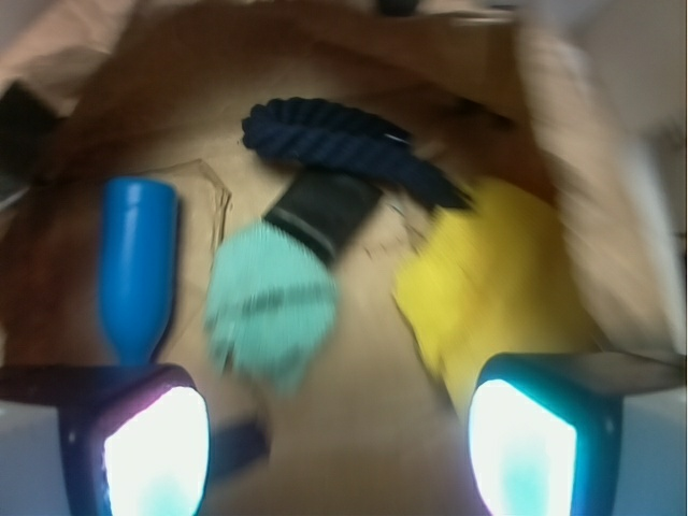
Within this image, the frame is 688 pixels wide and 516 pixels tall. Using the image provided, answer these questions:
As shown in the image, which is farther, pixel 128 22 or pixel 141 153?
pixel 141 153

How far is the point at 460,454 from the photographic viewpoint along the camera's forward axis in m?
0.186

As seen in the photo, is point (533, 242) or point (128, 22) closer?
point (128, 22)

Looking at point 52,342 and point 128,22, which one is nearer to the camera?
point 128,22

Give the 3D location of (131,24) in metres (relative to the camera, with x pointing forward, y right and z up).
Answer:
(0.117, -0.069, 0.084)

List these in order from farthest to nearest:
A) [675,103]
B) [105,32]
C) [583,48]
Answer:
[583,48] → [675,103] → [105,32]

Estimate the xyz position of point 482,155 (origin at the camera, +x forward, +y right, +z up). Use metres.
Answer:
(0.189, 0.084, 0.058)

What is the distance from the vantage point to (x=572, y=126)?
9.6cm

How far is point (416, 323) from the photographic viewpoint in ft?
0.614

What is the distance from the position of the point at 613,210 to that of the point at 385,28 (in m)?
0.102

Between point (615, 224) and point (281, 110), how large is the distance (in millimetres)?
146

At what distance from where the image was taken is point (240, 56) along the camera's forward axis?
166 millimetres

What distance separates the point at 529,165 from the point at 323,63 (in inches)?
4.53

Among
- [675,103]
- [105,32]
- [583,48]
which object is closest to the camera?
[105,32]

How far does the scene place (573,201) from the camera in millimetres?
100

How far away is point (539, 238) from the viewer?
158mm

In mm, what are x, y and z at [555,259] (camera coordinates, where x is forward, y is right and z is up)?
(154, 102, 2)

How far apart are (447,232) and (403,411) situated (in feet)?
0.319

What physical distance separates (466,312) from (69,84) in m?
0.191

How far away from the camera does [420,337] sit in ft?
0.613

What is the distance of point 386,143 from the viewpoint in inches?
6.77

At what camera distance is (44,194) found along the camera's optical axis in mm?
175

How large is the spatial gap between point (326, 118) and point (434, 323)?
0.387 feet
